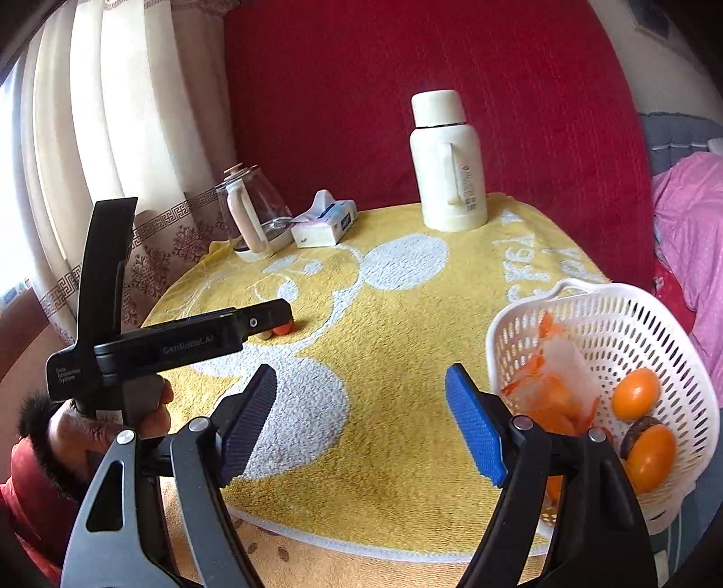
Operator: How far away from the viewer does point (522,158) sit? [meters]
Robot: 0.754
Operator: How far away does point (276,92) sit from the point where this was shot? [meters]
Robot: 0.924
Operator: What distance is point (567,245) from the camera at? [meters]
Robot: 0.348
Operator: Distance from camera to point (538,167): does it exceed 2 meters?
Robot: No
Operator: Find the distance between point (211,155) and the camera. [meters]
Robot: 0.923
